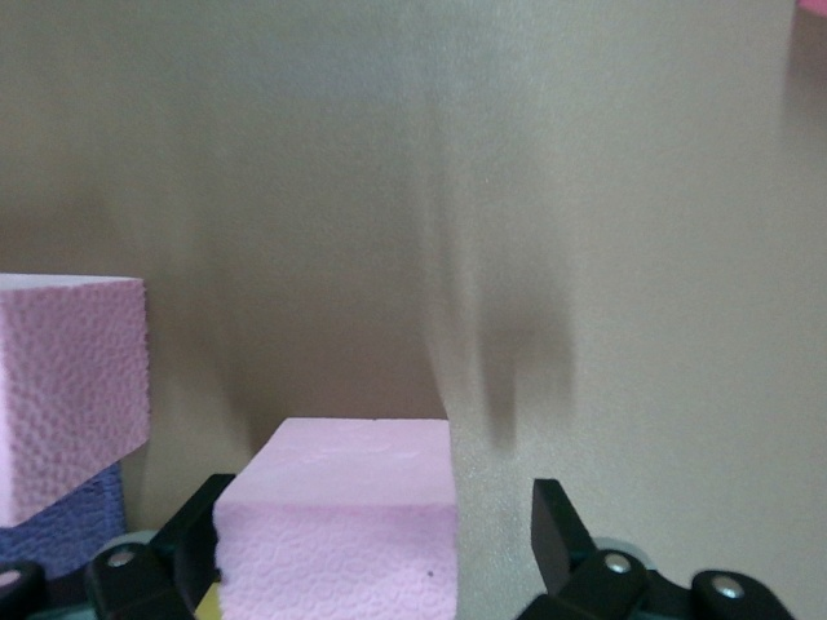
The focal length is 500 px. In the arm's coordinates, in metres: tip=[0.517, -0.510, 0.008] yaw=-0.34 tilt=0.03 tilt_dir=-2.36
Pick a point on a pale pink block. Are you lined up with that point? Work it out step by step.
Pale pink block: at (337, 522)
Spot straight below the gripper: (386, 504)
Error right in the picture ~ -0.008 m
Error up in the picture ~ 0.019 m, ignoring height (the point only appears below the landing spot because of the viewpoint)
Picture right, in the arm's axes = (cos(yaw), sin(yaw)) = (cos(-0.34), sin(-0.34)) = (0.943, -0.333)
Picture up, in the arm's axes = (-sin(yaw), cos(yaw)) = (0.333, 0.943)
Move = error right * picture right + error up * picture up = -0.008 * (0.943, -0.333) + 0.019 * (0.333, 0.943) = (-0.001, 0.021) m
Target = tip + move = (0.517, -0.510) + (-0.001, 0.021) = (0.516, -0.489) m
Distance to move = sqrt((-0.001)**2 + 0.021**2) = 0.021 m
Lined up (within 0.02 m)? 0.021 >= 0.02, so no
